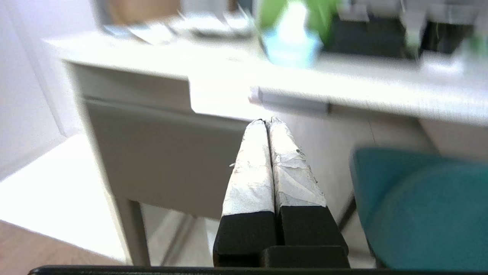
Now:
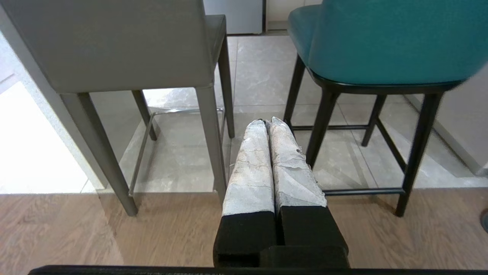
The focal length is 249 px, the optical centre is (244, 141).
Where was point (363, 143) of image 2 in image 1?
out of view
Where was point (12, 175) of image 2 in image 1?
[65, 218]
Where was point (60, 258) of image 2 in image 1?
out of view
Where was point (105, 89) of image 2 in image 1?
[152, 207]
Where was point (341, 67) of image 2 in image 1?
[406, 265]
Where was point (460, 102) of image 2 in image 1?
out of view
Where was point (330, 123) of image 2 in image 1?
hidden
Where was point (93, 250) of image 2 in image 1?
out of view
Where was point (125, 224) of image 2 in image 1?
out of view
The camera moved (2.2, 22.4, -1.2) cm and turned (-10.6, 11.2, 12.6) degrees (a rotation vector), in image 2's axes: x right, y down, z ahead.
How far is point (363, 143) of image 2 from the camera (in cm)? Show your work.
Match in image 1: out of view, so can't triangulate
Estimated depth: about 116.4 cm
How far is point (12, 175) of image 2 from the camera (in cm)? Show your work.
Match in image 1: (65, 218)
Lens distortion: too large to triangulate
Estimated depth: about 108.8 cm
